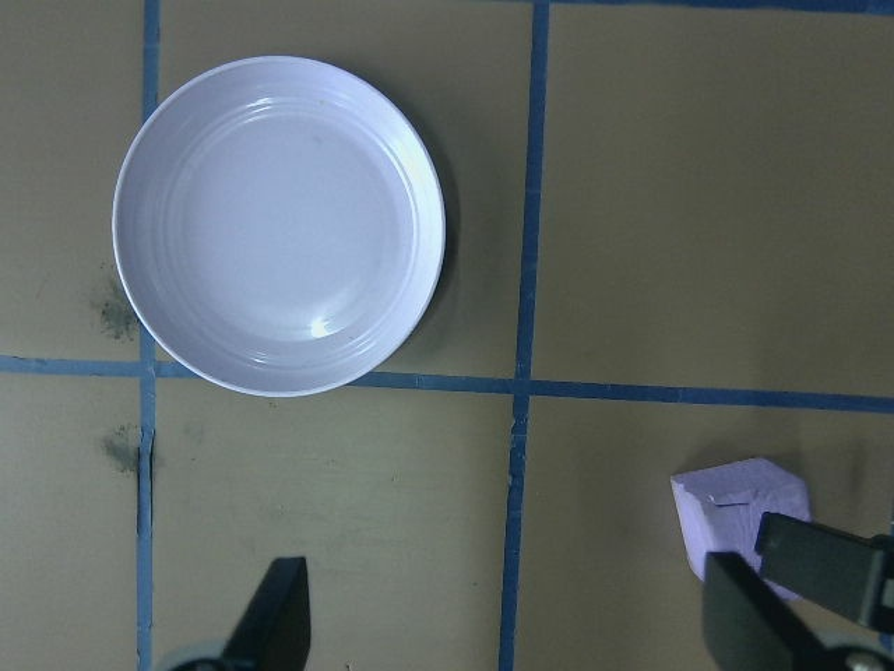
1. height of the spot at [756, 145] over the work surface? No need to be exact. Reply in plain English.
Its height is 0 inches.
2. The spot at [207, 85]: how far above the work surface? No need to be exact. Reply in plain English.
It's 1 inch up.
